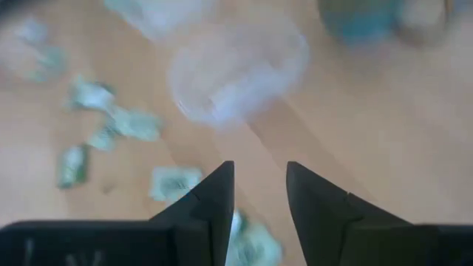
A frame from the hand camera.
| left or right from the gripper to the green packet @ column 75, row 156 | Left |
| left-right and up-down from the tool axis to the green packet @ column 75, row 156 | 0.216 metres left, 0.079 metres down |
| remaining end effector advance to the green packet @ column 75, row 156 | 0.177 metres |
